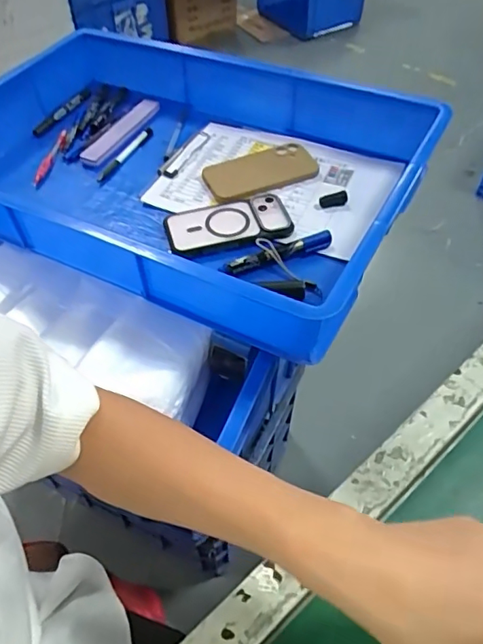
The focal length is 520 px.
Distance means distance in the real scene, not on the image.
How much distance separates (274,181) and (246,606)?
1.727 feet

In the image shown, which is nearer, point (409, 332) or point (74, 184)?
point (74, 184)

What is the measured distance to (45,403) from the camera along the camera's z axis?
13.43 inches

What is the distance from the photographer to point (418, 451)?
0.499 m

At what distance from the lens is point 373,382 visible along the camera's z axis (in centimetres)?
193.6

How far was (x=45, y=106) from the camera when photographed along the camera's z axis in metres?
0.822

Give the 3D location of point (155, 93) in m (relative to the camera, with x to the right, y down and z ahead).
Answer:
(-0.140, -0.370, 0.848)

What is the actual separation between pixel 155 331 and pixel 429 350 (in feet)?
4.704

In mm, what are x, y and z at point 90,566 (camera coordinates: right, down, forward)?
(-147, 239, 495)

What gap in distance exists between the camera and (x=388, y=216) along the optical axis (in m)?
0.543

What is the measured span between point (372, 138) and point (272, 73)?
0.541ft

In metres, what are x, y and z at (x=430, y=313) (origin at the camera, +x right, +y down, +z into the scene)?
(0.629, -0.027, 1.797)

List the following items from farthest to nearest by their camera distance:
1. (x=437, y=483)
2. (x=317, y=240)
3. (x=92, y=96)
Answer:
(x=92, y=96) > (x=317, y=240) > (x=437, y=483)

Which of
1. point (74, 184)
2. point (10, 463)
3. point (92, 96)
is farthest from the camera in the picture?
point (92, 96)

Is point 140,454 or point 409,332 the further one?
point 409,332

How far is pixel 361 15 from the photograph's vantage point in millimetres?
2247

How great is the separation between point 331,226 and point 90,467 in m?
0.428

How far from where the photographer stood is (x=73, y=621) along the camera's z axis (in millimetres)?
461

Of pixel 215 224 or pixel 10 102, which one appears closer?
pixel 215 224

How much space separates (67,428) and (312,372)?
6.028 ft

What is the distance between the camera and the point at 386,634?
287 millimetres

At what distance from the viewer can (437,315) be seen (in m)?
1.783

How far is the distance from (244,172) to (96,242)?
0.281 meters
